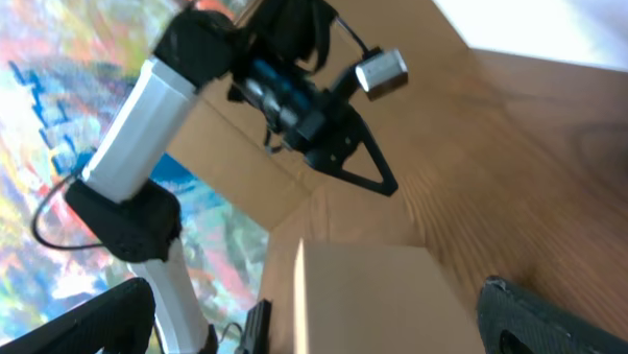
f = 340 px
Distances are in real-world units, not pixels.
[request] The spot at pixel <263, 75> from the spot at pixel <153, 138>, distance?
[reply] 13.8 cm
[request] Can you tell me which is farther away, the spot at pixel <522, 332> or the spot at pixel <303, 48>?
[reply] The spot at pixel <303, 48>
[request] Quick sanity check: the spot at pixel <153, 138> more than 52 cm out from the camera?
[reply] No
